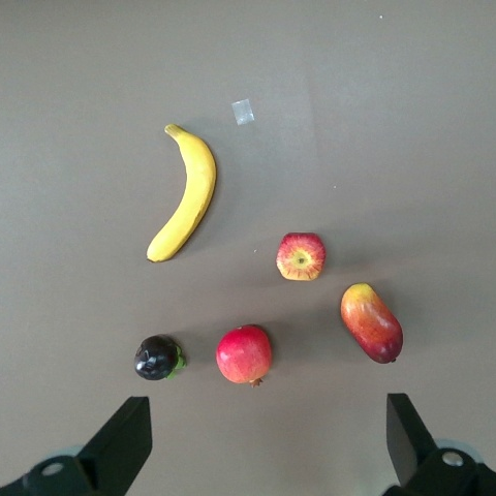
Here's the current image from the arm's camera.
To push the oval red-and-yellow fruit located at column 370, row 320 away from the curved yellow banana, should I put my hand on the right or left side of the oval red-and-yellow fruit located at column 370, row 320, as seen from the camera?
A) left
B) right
A)
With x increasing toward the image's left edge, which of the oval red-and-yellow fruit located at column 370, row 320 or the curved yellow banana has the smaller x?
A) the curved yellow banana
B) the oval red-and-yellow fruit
B)
